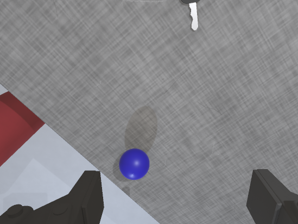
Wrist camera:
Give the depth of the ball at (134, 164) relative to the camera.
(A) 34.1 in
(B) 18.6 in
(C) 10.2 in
C
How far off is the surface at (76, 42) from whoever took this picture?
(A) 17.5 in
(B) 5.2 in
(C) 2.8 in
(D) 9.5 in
D
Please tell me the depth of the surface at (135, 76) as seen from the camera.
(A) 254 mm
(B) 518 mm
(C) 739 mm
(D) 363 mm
A
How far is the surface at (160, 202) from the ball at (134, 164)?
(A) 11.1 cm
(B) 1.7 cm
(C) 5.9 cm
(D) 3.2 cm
A
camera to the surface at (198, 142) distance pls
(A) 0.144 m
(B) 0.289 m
B
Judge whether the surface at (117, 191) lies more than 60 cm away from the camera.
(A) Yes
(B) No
A
